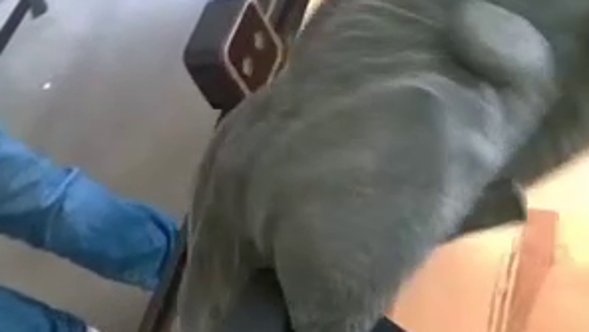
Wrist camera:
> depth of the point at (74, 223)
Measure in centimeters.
94.8 cm
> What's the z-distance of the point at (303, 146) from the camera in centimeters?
10.4 cm
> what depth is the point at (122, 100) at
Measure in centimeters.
162.3 cm
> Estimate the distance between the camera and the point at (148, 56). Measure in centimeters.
168.1 cm
